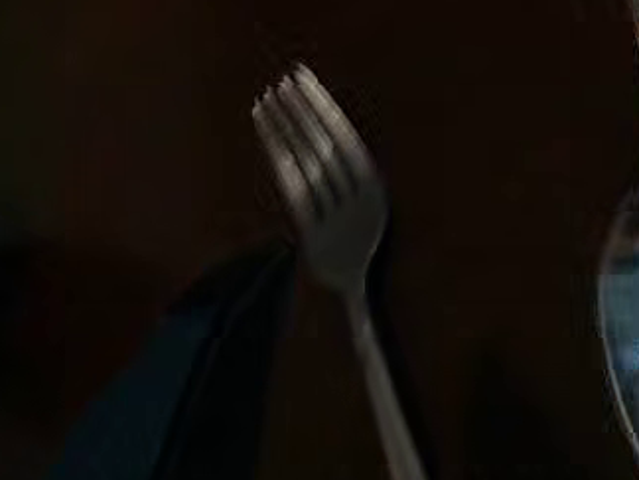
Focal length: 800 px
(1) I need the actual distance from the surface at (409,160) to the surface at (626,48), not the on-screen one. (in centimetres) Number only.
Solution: 5.5
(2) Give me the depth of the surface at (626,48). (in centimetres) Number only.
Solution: 14.8
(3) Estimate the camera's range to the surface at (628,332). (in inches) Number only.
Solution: 5.0
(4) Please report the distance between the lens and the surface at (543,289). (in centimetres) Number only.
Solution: 14.3
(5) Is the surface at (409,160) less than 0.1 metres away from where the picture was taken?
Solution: no
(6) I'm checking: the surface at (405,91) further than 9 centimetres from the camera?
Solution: yes
